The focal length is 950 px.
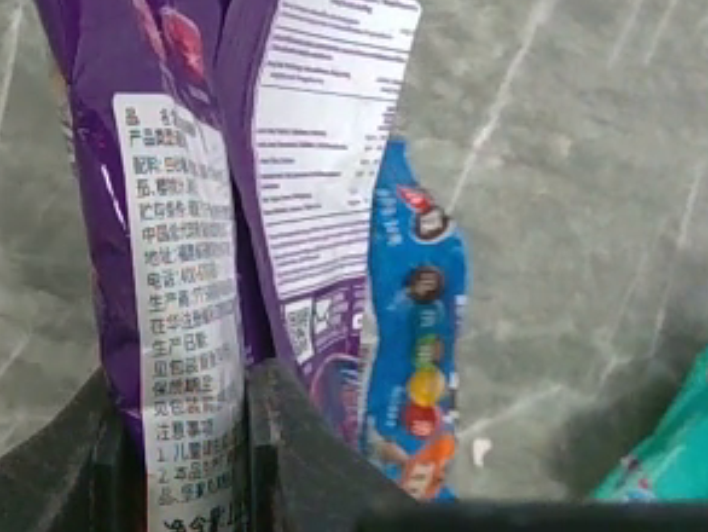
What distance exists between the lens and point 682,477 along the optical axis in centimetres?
32.3

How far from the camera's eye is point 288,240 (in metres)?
0.16

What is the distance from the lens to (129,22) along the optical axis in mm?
109

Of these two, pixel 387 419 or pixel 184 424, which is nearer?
pixel 184 424

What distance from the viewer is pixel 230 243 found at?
0.421 feet

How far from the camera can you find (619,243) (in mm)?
383

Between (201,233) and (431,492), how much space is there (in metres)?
0.16

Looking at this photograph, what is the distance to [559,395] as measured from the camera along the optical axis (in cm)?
34.9

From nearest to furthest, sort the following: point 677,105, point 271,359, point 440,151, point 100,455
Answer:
point 100,455 < point 271,359 < point 440,151 < point 677,105

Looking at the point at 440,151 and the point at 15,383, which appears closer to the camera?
the point at 15,383

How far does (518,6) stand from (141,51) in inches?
10.71

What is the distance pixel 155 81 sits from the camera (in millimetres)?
112

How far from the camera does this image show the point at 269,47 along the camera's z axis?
15.2cm

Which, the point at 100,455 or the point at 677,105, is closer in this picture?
the point at 100,455

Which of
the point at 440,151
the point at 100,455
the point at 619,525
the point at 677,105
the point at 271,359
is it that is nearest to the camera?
the point at 619,525

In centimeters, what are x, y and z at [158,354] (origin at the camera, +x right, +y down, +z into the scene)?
(-2.4, 1.1, 11.3)

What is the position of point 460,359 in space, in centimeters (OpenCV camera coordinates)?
(3.4, 3.1, 31.9)

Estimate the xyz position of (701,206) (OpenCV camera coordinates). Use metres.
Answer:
(0.146, -0.025, 0.423)

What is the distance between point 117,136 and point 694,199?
0.36 meters

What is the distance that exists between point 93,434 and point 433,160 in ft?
0.76

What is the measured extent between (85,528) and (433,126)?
251 millimetres

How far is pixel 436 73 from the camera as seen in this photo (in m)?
0.33

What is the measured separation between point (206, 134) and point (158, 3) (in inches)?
0.72
